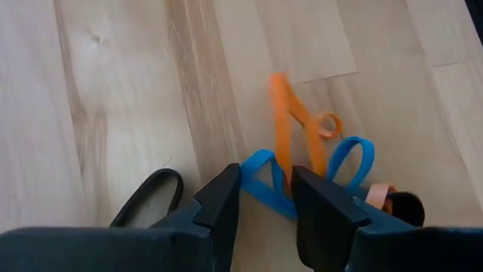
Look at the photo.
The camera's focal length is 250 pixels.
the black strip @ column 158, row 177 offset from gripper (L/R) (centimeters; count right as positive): -5
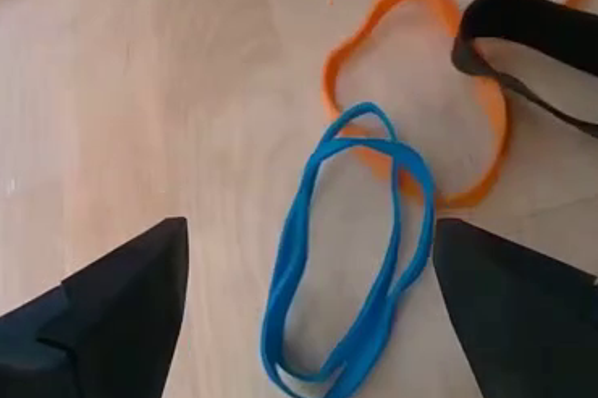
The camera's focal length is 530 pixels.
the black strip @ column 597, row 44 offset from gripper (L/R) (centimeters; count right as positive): +7
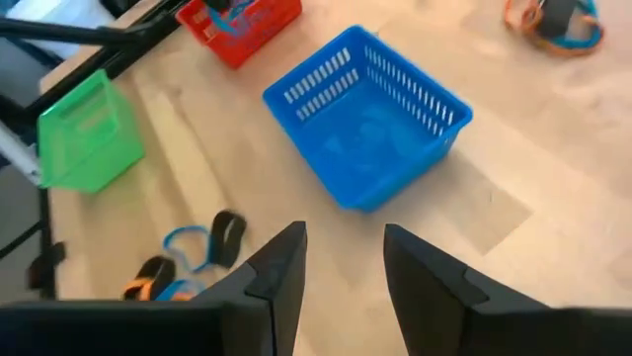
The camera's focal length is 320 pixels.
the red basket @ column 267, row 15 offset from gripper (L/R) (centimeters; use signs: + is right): -7
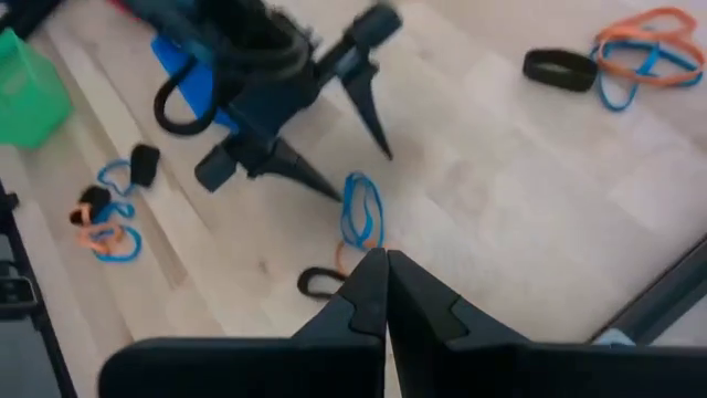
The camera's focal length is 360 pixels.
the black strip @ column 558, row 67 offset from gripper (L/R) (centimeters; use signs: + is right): +16
